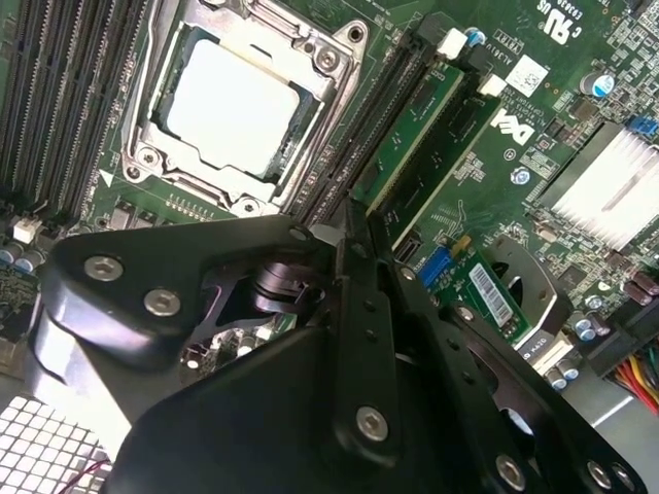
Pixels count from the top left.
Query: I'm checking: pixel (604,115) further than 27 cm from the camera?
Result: No
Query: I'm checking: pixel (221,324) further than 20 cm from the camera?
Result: No
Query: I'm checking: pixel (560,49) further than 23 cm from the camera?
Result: No
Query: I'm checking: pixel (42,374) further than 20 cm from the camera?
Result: No
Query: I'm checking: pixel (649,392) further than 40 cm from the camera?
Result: No
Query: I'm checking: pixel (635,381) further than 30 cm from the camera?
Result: No
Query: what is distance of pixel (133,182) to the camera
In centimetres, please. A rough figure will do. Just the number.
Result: 18
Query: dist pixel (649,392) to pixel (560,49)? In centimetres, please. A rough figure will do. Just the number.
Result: 16
